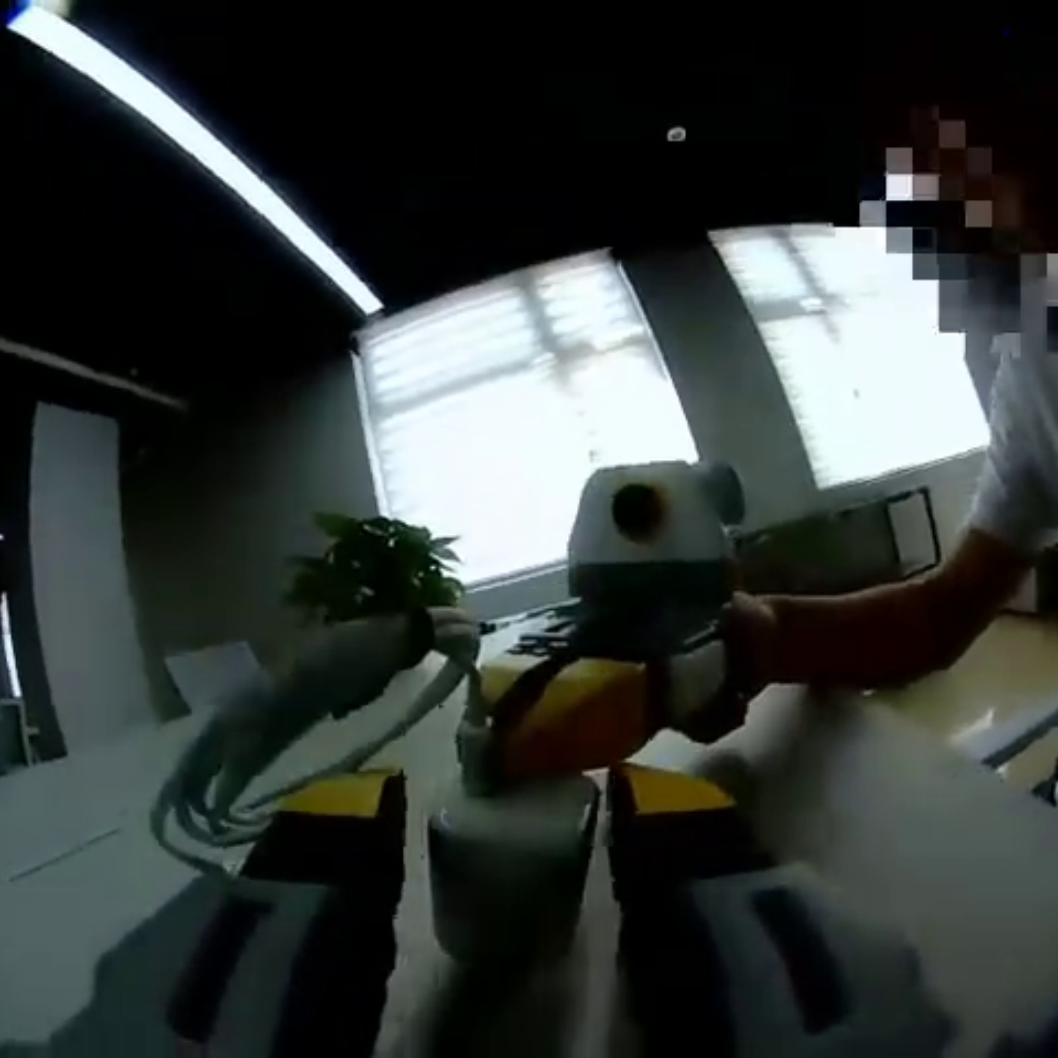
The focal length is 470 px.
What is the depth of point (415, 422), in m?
2.74
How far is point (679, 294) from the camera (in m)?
2.33
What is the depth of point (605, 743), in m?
0.13
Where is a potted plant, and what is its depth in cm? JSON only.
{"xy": [375, 569], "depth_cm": 95.2}
